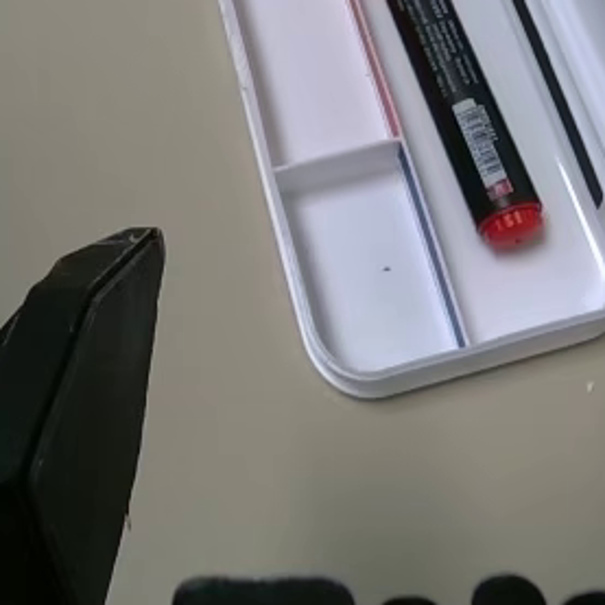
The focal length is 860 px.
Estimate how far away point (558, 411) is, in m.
0.219
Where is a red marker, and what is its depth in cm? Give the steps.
Pixel: (446, 57)
Edge pixels: (417, 77), (474, 54)
Size in pixels = √((474 − 417)² + (77 − 54)²) = 61 px
True size ≈ 1.7 cm
Depth = focal length × true size ÷ size in pixels = 860 × 1.7 ÷ 61 = 24.0 cm
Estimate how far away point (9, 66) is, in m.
0.263
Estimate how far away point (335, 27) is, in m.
0.261
